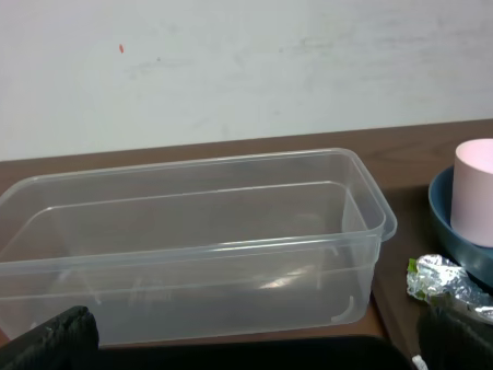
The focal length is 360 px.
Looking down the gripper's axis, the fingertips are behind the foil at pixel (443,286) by 15 centimeters.
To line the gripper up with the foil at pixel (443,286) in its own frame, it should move 15 centimeters to the right and 12 centimeters down.
